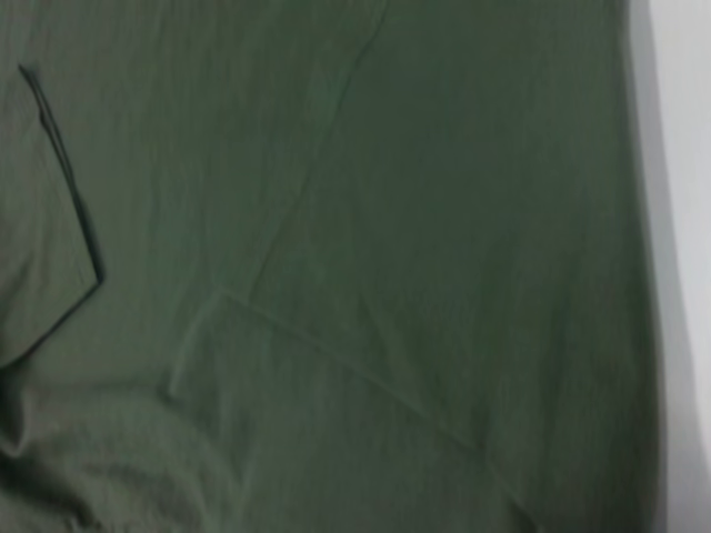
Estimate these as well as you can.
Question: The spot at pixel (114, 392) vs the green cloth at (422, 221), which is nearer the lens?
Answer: the green cloth at (422, 221)

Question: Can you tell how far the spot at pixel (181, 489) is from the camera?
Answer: about 310 millimetres

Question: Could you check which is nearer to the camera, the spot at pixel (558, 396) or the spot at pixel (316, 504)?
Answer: the spot at pixel (558, 396)

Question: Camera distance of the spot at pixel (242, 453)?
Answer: about 288 millimetres

